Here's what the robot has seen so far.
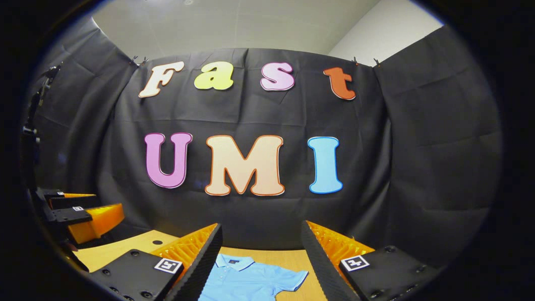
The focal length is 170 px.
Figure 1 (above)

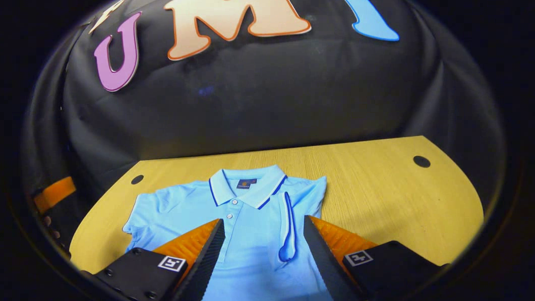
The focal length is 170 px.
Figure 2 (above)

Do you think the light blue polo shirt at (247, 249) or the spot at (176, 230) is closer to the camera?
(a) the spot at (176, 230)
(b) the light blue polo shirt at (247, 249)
b
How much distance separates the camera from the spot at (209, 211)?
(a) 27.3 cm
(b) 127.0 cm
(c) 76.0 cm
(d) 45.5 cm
a
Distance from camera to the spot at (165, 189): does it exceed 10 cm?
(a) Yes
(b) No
a
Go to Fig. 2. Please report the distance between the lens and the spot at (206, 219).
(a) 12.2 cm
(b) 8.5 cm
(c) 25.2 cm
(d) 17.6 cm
c
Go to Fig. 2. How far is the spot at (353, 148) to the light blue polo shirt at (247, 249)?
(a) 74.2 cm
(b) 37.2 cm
b
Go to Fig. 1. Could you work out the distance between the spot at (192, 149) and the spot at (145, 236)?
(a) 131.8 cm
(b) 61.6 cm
b
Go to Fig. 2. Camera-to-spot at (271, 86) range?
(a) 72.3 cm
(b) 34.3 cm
b
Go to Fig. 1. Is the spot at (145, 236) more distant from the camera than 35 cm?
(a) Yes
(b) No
a
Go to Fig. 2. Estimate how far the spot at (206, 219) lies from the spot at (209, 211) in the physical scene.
2.4 cm
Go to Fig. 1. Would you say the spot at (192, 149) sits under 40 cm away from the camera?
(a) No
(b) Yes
a
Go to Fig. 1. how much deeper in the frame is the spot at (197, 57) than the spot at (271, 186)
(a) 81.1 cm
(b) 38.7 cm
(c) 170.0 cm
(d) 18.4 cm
d
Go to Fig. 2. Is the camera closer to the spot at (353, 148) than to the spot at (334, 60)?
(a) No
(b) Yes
a
